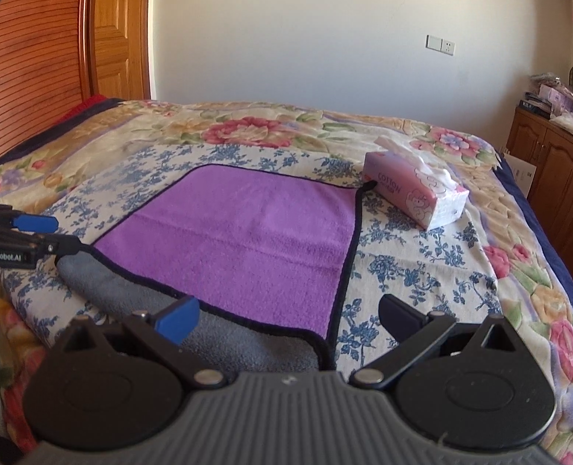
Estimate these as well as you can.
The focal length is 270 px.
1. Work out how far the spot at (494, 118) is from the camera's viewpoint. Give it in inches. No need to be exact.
47 in
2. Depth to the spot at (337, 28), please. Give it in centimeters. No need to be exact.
120 cm
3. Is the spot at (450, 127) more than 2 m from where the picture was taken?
no
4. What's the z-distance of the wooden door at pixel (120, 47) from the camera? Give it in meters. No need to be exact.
1.21 m
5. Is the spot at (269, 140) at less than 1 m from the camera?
yes
